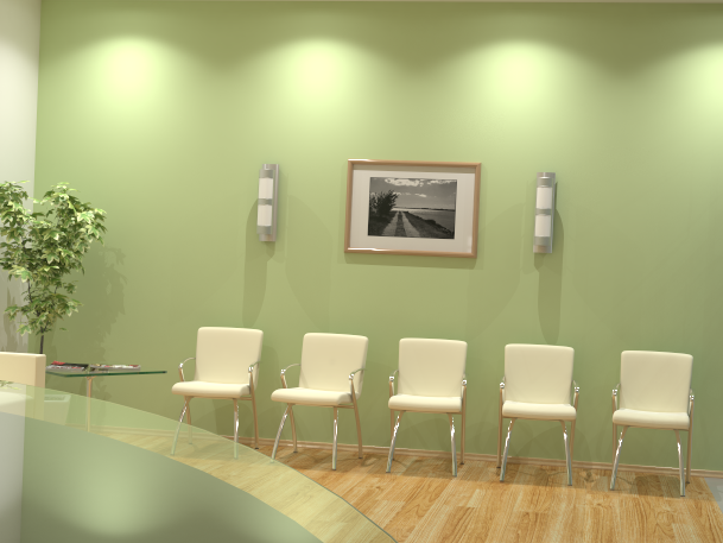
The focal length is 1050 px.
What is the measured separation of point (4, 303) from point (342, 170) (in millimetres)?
2736

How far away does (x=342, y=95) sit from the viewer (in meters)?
7.91

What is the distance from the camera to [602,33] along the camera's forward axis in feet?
24.6

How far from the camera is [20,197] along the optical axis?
7.73m

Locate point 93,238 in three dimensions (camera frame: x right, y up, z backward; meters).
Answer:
(-2.07, 0.26, -8.35)

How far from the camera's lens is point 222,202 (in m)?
8.12

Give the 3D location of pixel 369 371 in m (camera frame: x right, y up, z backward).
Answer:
(0.06, -0.74, -7.85)

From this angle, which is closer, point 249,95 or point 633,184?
point 633,184

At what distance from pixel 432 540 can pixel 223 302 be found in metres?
3.34

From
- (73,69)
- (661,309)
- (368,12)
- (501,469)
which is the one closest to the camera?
(501,469)

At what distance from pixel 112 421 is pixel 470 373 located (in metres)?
6.45

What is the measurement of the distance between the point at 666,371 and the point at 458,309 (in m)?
1.56

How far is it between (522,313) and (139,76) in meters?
3.46

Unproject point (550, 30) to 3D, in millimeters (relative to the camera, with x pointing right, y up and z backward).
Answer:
(1366, 1743, -7574)

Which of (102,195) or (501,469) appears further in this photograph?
(102,195)

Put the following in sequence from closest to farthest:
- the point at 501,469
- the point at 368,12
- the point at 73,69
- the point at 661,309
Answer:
the point at 501,469 → the point at 661,309 → the point at 368,12 → the point at 73,69

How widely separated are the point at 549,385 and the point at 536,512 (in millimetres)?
1498

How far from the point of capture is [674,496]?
259 inches

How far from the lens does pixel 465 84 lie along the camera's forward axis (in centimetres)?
771

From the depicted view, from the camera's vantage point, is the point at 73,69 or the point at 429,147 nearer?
the point at 429,147

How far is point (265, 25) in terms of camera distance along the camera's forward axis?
8056 mm

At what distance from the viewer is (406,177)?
25.6 feet

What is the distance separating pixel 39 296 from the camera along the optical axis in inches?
305
